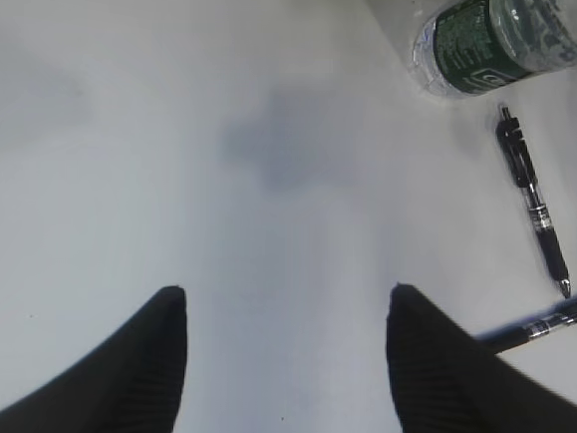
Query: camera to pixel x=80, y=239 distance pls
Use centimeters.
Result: 27.0 cm
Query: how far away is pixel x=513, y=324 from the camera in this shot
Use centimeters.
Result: 35.8 cm
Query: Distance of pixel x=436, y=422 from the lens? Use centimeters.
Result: 9.1 cm
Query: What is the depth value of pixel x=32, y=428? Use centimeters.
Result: 6.6 cm
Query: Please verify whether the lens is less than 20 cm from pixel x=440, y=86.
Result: No
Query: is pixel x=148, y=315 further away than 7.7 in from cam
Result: No
